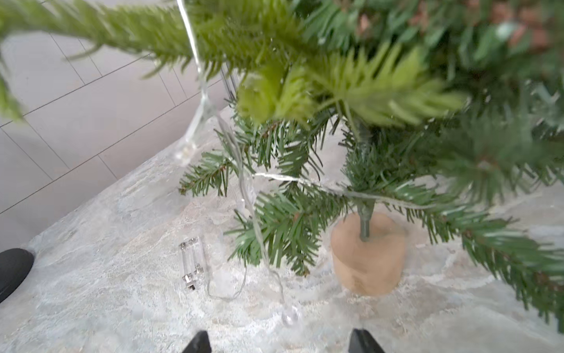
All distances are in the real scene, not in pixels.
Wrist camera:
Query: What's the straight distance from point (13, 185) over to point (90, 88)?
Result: About 23.1cm.
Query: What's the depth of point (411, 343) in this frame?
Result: About 23.9cm.
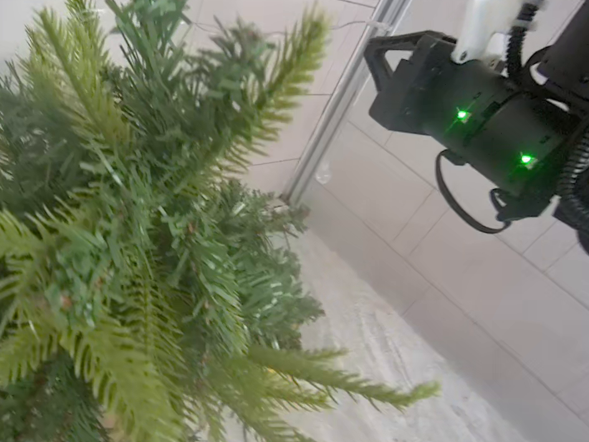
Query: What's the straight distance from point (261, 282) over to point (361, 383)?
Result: About 6.2cm.
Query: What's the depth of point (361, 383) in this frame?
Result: About 17.7cm.
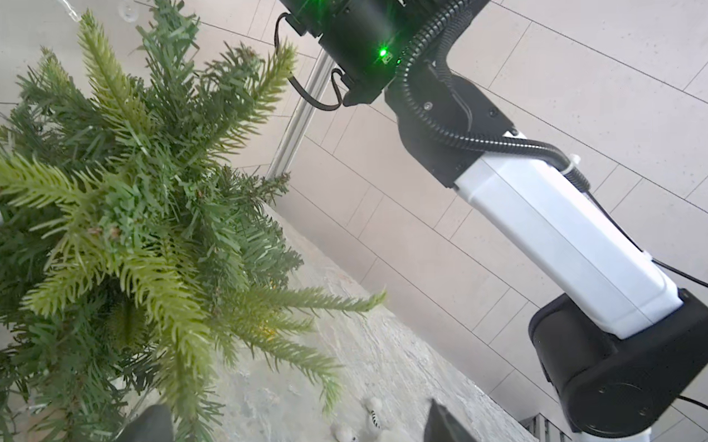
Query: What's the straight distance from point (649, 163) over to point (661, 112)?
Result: About 7.5cm.
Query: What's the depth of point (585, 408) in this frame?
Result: About 32.2cm.
